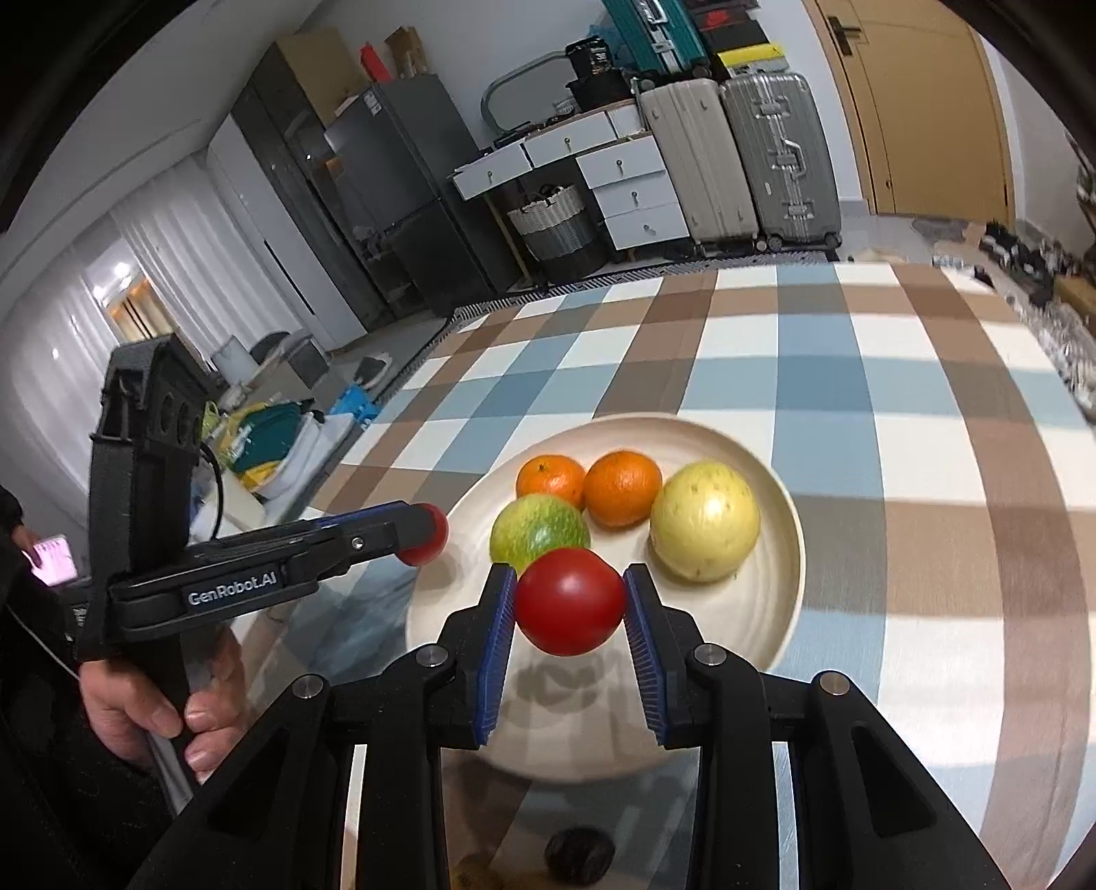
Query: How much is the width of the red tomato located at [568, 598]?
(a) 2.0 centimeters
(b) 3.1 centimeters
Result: b
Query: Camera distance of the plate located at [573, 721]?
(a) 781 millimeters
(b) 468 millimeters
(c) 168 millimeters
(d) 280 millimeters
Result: c
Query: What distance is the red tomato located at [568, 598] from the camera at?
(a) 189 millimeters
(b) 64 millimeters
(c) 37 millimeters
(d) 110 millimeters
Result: d
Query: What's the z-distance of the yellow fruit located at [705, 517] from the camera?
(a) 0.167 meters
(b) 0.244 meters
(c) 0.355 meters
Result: a
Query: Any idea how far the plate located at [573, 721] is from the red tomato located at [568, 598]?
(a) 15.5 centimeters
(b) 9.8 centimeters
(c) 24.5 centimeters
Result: b
